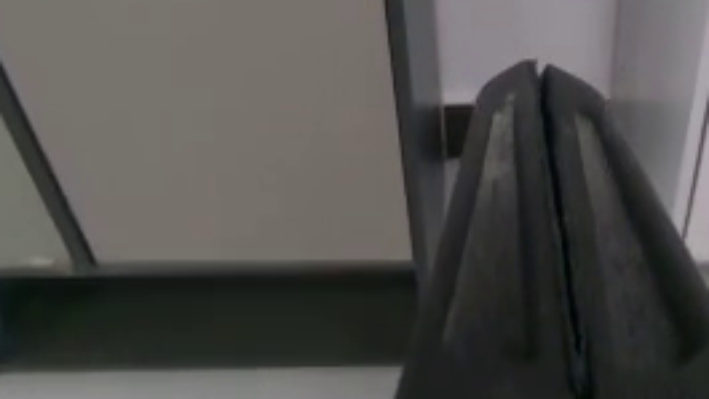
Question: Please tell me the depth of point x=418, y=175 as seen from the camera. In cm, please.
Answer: 52 centimetres

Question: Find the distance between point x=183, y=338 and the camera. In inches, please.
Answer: 27 inches

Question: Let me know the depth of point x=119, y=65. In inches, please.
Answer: 19 inches

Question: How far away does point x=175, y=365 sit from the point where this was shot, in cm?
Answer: 68 centimetres

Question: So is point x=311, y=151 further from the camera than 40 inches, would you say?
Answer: No

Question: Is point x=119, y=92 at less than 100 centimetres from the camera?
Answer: Yes

